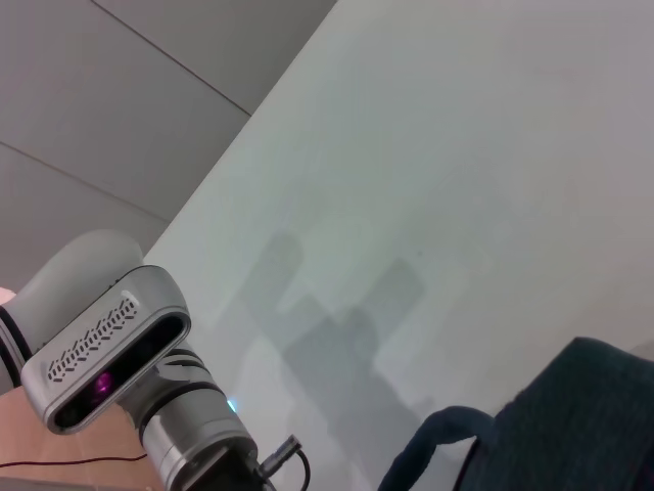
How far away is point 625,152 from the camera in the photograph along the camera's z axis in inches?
17.28

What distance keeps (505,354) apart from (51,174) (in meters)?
1.16

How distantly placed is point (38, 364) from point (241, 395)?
0.28 meters

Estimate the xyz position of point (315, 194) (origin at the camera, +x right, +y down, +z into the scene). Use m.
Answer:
(-0.019, -0.054, 0.625)

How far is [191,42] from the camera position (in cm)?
128.3

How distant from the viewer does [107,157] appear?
1352mm

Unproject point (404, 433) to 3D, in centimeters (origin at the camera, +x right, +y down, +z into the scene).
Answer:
(5.2, 13.8, 46.2)

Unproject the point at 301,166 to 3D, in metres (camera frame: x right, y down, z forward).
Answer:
(-0.034, -0.087, 0.656)

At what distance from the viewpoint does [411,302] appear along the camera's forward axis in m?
0.50

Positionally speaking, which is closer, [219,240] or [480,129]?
[480,129]

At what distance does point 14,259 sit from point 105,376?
4.101ft

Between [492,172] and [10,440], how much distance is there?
2.15 meters

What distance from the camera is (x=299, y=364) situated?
0.55 m

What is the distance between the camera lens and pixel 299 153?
665 mm

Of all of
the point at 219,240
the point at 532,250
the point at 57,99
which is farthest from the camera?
the point at 57,99

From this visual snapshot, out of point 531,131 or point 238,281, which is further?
point 238,281

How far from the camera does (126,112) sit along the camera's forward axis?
4.298 ft

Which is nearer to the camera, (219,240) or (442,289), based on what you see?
(442,289)

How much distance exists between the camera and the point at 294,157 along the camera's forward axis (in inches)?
26.35

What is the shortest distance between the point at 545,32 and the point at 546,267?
0.688 feet

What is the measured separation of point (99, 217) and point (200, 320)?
0.89 m

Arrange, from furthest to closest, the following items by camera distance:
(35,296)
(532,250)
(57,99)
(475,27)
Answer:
(57,99)
(475,27)
(532,250)
(35,296)

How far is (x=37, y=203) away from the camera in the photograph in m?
1.34
